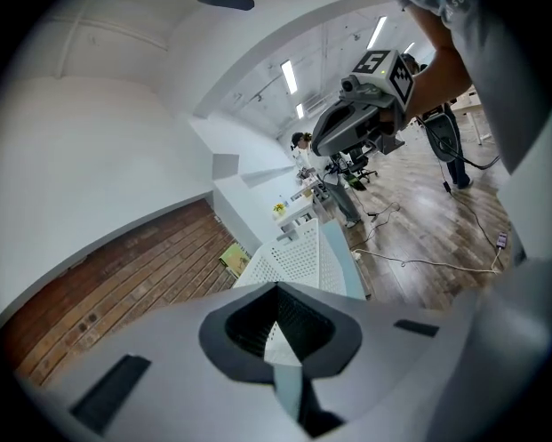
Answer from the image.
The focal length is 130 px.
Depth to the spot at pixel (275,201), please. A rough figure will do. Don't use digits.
Two hundred twenty-four centimetres.
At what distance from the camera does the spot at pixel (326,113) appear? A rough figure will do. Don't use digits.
Eighteen centimetres.
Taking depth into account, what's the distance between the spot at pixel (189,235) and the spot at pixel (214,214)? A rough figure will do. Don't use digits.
Thirty-two centimetres.
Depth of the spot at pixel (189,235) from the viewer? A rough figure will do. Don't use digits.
Eighty-two centimetres.
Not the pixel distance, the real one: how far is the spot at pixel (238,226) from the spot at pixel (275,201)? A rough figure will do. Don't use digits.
One hundred twenty-three centimetres.
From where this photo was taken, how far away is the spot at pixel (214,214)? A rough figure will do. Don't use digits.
One hundred ten centimetres.
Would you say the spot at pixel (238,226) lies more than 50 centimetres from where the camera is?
Yep.
